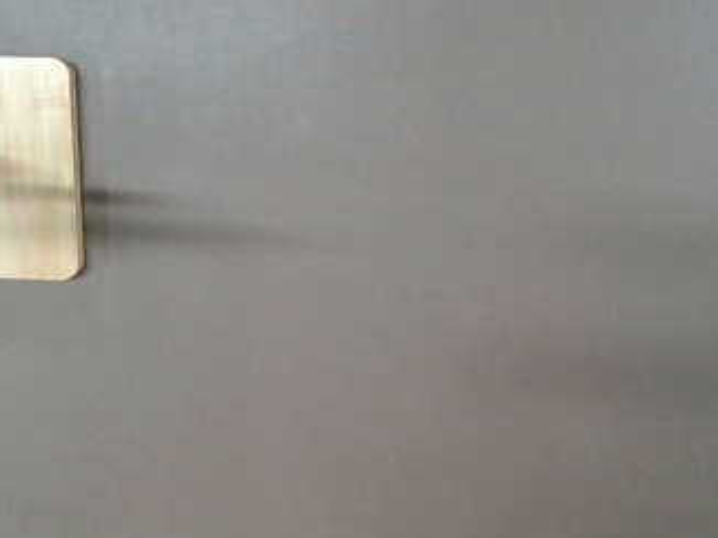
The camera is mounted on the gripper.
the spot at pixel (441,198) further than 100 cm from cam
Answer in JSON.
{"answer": false}
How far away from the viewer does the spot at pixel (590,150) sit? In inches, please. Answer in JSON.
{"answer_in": 24.2}
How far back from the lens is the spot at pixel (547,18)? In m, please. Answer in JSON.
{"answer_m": 0.600}
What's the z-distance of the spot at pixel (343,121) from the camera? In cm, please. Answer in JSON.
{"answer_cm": 62.2}
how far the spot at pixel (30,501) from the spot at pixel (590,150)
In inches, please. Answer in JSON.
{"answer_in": 20.3}
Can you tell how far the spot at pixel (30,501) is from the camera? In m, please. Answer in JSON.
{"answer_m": 0.692}
